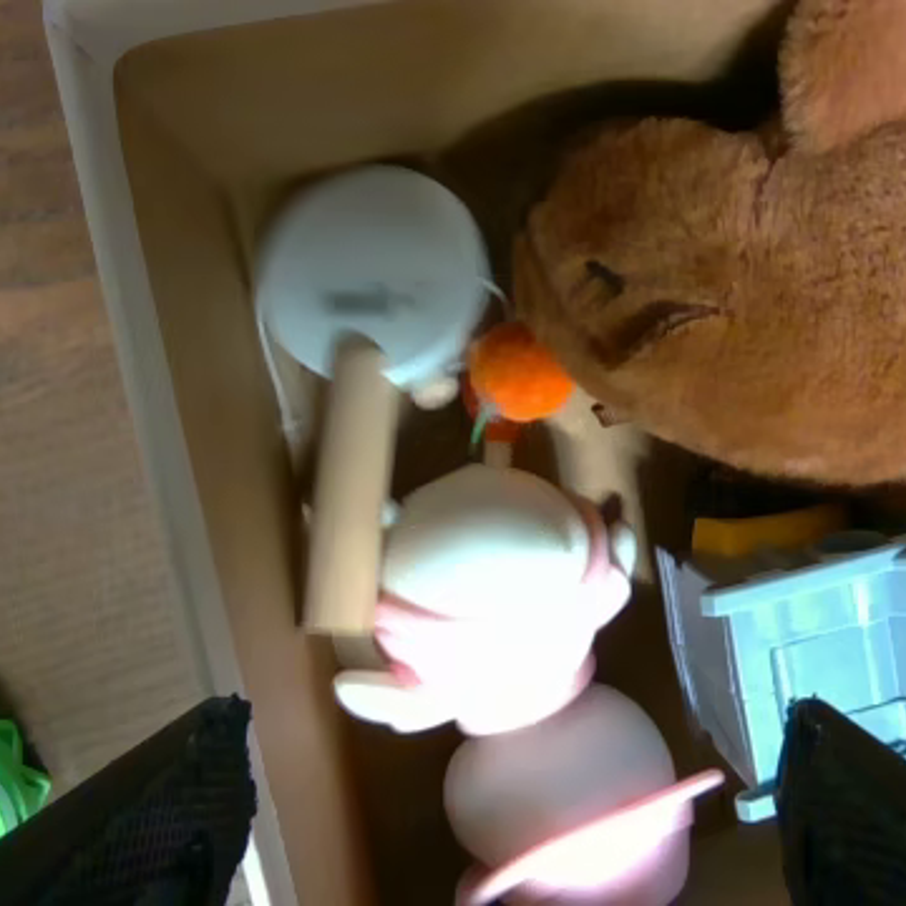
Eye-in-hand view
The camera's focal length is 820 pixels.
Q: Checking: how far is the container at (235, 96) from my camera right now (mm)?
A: 125 mm.
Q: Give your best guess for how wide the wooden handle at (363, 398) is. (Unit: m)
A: 0.015 m.
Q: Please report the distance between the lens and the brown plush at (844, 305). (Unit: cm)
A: 13.5 cm.
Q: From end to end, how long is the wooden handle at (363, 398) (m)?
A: 0.062 m.
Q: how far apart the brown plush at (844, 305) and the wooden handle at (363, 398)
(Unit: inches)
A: 3.8 in.
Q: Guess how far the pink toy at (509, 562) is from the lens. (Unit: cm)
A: 16.6 cm.
